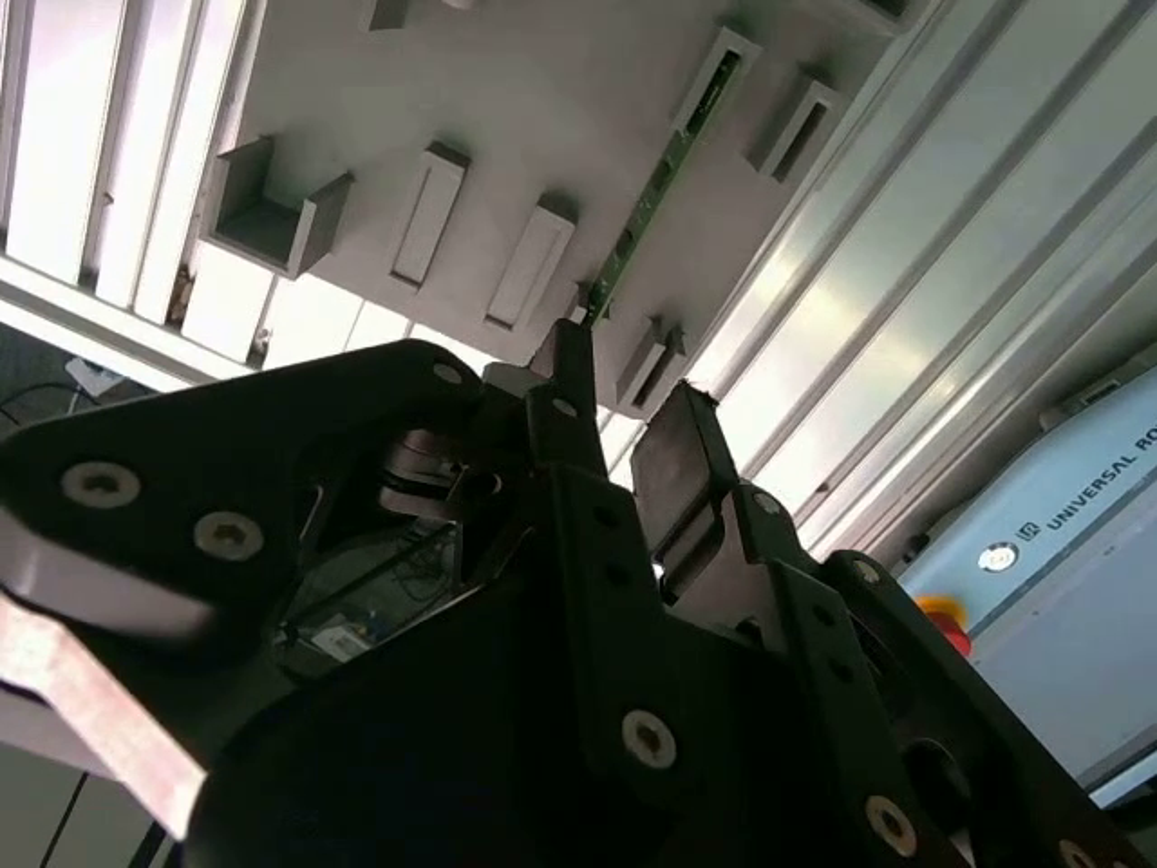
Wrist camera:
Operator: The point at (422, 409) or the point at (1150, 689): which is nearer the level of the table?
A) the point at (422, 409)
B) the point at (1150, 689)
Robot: B
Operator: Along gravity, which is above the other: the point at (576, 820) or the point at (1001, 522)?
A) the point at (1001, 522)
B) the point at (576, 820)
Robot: B
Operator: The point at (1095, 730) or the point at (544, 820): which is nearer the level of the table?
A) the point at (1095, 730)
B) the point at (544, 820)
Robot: A
